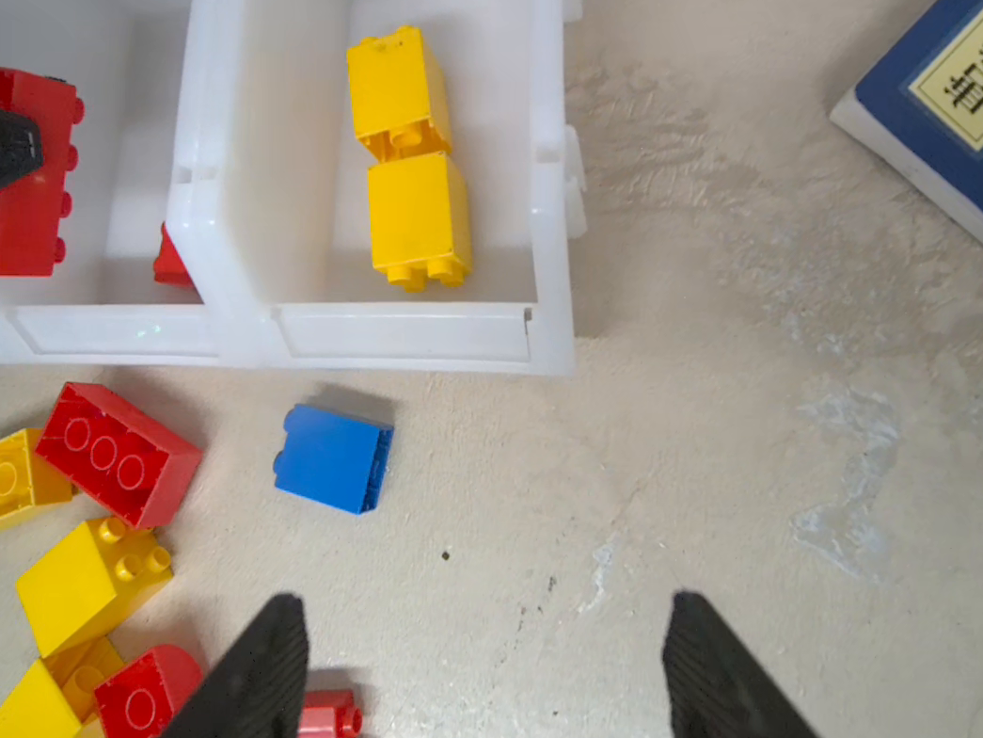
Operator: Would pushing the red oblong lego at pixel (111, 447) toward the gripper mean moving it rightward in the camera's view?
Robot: Yes
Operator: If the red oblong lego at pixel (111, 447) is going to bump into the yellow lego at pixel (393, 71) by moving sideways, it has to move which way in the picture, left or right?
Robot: Right
